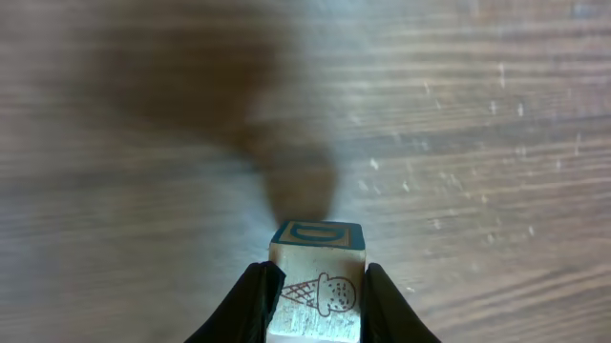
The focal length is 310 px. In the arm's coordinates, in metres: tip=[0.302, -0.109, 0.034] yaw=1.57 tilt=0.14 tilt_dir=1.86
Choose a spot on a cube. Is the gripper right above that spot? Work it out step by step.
Cube: pixel (317, 280)
Where the gripper would land: (304, 281)
Error right in the image ≈ 0.003 m
Error up in the image ≈ 0.003 m
Image right, in the arm's axes = (cos(yaw), sin(yaw)) = (cos(1.57), sin(1.57)) = (0.001, 1.000)
Image up, in the arm's axes = (-sin(yaw), cos(yaw)) = (-1.000, 0.001)
Move = error right × image right + error up × image up = 0.003 × (0.001, 1.000) + 0.003 × (-1.000, 0.001) = (-0.003, 0.003) m
Target = tip + move = (0.302, -0.109) + (-0.003, 0.003) = (0.299, -0.106) m
Distance to move = √((-0.003)² + 0.003²) = 0.004 m
Lined up (within 0.02 m)? 0.004 < 0.02, so yes
